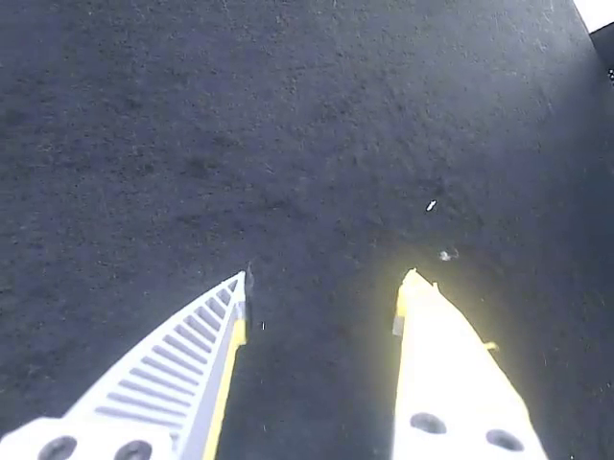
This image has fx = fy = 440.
In this image, the depth of the spot at (361, 335) is roughly 20.0 cm.
The spot at (502, 342) lies at roughly 23.4 cm from the camera.
Comparing the spot at (486, 264) with the spot at (23, 268), the nearer to the camera is the spot at (23, 268).
The spot at (179, 390) sits 8.8 cm from the camera.
From the lens, the spot at (289, 141) is about 21.1 cm away.
